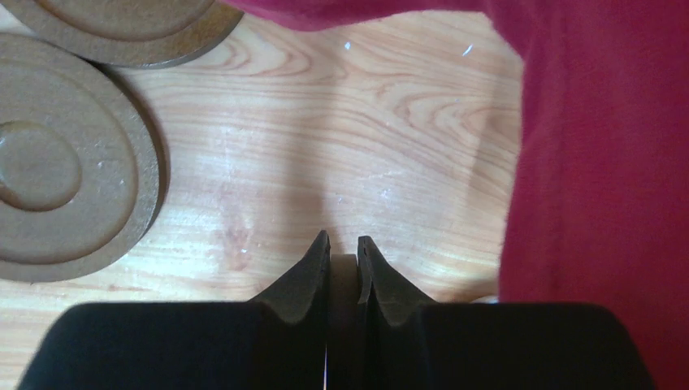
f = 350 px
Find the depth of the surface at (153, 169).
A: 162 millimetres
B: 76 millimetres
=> A
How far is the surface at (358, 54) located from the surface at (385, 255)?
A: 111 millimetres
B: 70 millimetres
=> A
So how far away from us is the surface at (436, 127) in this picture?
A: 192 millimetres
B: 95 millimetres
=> A
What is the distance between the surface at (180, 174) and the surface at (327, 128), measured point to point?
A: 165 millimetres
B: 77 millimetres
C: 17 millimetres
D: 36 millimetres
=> B
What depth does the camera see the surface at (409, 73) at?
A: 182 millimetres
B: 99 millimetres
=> A
